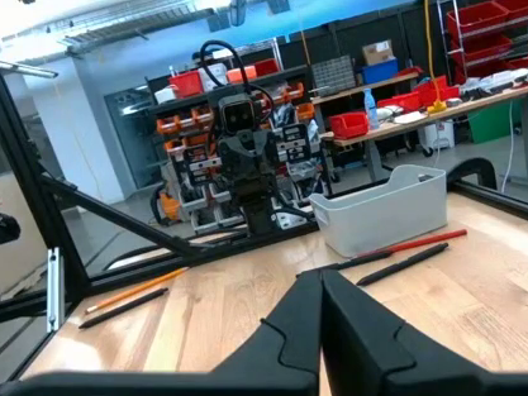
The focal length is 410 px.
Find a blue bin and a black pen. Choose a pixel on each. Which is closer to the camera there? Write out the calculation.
Blue bin: pixel (381, 71), depth ≈ 414.7 cm
Black pen: pixel (437, 248), depth ≈ 55.1 cm
Compare the depths: 55.1 < 414.7
Answer: black pen
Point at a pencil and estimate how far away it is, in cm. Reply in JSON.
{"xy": [162, 278], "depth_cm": 73.5}
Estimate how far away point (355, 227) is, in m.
0.593
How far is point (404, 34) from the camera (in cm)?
450.5
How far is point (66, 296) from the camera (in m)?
0.739
